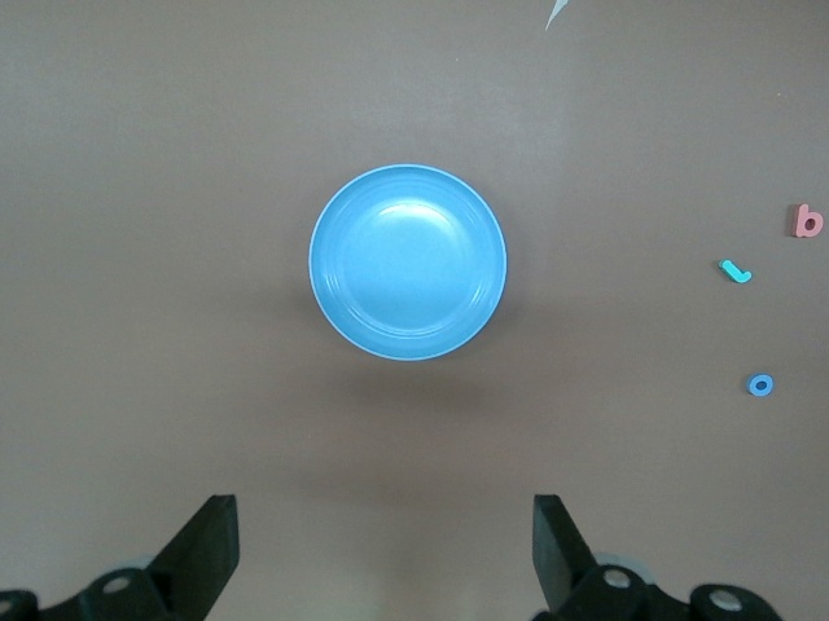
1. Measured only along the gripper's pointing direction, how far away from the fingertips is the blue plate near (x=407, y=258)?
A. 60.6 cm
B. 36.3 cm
B.
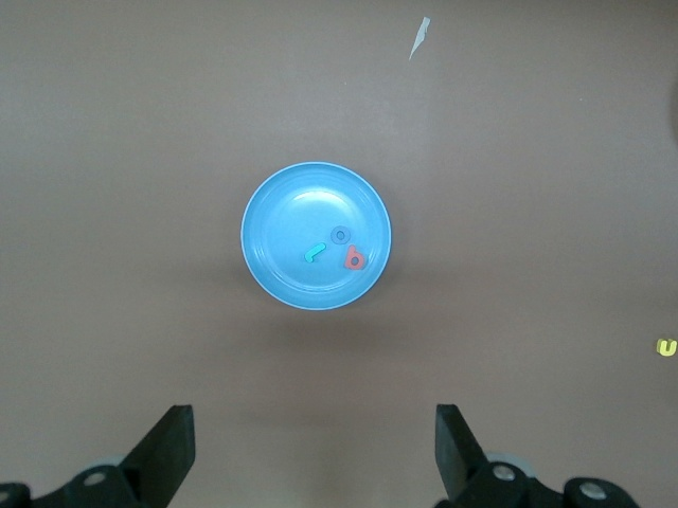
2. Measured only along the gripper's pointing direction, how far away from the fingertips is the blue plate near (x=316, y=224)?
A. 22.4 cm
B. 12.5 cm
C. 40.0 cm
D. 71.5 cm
C.
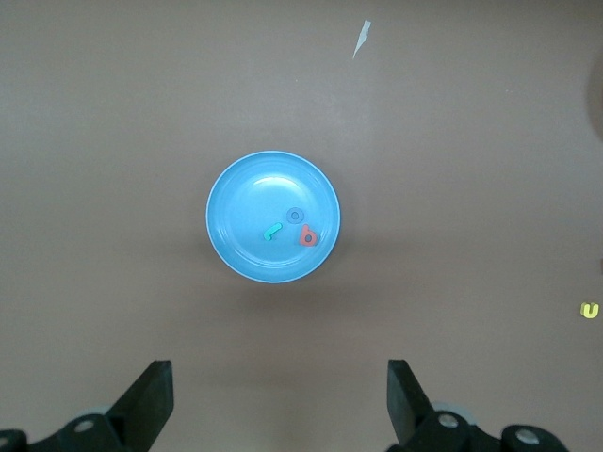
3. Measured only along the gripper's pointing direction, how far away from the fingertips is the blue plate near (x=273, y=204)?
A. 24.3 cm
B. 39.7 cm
B.
